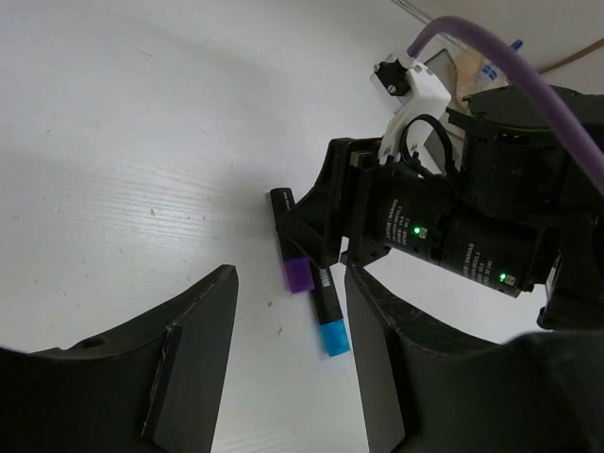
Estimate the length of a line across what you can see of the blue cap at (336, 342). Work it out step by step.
Real size ≈ 3.2 cm
Edge pixels: (331, 322), (339, 354)
Size in the image = √((339 − 331)² + (354 − 322)²) = 33 px
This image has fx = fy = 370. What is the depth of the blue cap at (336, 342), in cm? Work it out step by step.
Depth = focal length × real size / size in the image = 370 × 3.2 / 33 = 35.9 cm
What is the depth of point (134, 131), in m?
0.308
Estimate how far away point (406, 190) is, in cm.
25.5
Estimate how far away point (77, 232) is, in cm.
26.7
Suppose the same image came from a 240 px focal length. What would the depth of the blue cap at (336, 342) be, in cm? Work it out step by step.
Depth = focal length × real size / size in the image = 240 × 3.2 / 33 = 23.3 cm
